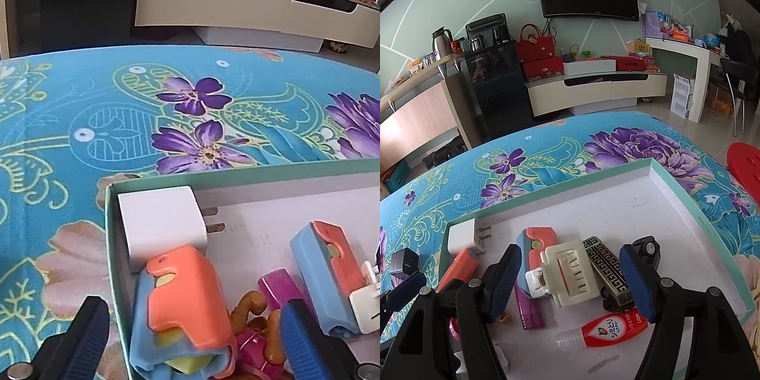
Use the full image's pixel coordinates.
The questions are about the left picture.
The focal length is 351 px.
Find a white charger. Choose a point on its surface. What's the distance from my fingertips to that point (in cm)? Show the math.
Where the fingertips would meet: pixel (190, 302), depth: about 13.1 cm
White charger: pixel (160, 228), depth: about 17.7 cm
Ahead = object depth - fingertip depth = 17.7 - 13.1 = 4.6 cm
Right of the fingertips: about -1.6 cm
Down from the fingertips: about -2.6 cm
Distance = sqrt(ahead^2 + right^2 + down^2) = sqrt(4.6^2 + (-1.6)^2 + (-2.6)^2) = 5.5 cm
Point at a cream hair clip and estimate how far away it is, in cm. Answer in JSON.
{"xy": [379, 305], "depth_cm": 15.0}
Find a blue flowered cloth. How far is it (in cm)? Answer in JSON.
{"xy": [15, 129], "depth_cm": 23.6}
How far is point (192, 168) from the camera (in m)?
0.24
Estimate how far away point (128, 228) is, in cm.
17.3
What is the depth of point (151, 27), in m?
1.25
